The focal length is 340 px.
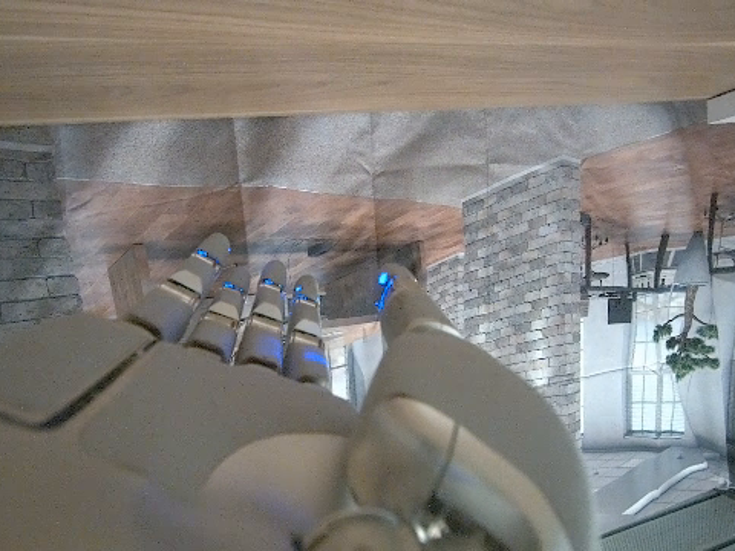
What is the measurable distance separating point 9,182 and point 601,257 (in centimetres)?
100.3

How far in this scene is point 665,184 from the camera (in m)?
0.79

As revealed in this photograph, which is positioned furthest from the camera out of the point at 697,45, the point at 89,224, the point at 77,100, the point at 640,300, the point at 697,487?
the point at 697,487

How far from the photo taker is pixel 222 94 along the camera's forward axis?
403 mm

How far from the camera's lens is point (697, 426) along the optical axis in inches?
34.61

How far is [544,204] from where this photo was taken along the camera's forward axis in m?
0.71

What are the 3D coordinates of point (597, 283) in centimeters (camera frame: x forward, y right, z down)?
(76.8, 46.5, 1.7)

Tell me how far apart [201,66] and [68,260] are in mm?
294

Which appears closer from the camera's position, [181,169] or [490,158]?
[181,169]

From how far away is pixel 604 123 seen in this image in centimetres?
72.8

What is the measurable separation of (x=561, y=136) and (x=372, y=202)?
394mm

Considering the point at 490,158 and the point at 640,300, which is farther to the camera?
the point at 640,300

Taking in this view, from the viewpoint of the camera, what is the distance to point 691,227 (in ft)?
2.67

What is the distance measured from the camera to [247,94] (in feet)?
1.36

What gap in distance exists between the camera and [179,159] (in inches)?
17.99

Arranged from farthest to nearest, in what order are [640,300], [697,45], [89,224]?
[640,300] → [697,45] → [89,224]

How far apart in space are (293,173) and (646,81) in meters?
0.58

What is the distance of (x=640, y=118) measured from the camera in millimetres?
754

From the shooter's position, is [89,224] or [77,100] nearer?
[77,100]

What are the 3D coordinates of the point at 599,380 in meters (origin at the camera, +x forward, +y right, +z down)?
(0.782, 0.479, 0.205)

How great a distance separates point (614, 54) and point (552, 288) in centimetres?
37.3

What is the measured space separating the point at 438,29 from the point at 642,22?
239mm

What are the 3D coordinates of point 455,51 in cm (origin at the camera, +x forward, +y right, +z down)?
(41.1, 9.7, -23.7)
